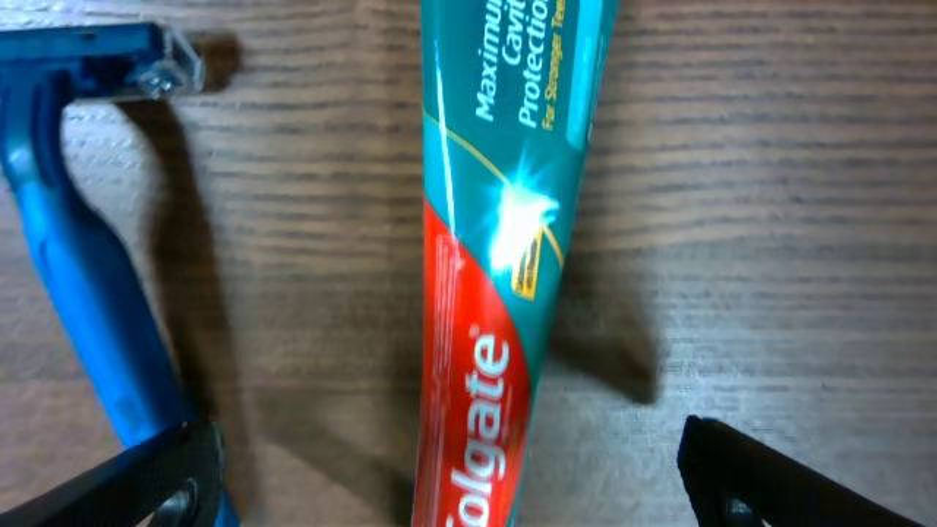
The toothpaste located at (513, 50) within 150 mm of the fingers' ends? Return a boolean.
True
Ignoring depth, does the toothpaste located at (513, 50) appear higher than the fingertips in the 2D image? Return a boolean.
True
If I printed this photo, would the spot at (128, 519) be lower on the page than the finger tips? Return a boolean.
True
